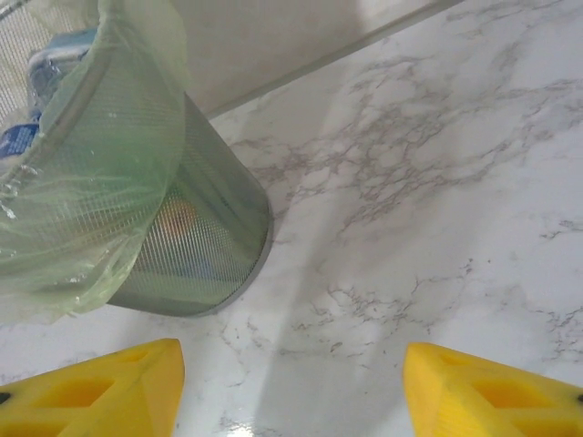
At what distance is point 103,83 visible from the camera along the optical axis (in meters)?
0.205

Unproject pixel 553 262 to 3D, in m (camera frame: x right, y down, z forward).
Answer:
(0.234, 0.037, 0.316)

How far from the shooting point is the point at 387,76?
478 millimetres

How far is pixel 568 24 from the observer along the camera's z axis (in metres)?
0.405

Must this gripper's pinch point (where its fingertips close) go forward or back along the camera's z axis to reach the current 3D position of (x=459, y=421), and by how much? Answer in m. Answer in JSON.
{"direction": "back", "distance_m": 0.029}

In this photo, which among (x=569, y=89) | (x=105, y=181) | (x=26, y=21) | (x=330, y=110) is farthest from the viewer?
(x=330, y=110)

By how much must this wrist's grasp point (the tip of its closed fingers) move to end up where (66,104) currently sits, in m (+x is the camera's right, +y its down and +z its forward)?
(-0.123, -0.100, 0.099)

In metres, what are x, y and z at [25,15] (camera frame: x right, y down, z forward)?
(-0.245, -0.189, 0.327)

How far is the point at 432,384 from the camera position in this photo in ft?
0.248

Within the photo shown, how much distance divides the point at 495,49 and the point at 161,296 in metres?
0.473

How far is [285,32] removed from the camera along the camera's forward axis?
51.8 cm

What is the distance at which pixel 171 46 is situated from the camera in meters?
0.269

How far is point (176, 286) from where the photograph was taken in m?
0.341

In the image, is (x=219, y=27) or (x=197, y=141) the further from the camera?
(x=219, y=27)

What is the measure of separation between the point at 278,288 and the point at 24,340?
0.436 meters

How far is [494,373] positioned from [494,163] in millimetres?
360

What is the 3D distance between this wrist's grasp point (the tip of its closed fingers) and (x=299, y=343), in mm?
300

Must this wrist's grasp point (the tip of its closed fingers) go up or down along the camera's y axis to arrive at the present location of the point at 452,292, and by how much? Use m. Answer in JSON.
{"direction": "down", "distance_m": 0.032}

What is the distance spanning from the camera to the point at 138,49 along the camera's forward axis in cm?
22.9

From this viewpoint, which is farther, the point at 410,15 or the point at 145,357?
the point at 410,15

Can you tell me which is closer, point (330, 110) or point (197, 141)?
point (197, 141)

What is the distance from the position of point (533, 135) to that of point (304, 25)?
335 mm

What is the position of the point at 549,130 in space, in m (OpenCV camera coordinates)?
(0.266, -0.093, 0.365)

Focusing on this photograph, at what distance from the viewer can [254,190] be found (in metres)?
0.422

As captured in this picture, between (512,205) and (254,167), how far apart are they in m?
0.316

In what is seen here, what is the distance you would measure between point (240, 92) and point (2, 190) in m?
0.462

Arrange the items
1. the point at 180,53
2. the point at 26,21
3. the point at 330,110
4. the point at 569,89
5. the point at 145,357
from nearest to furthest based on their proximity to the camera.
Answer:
1. the point at 145,357
2. the point at 180,53
3. the point at 26,21
4. the point at 569,89
5. the point at 330,110
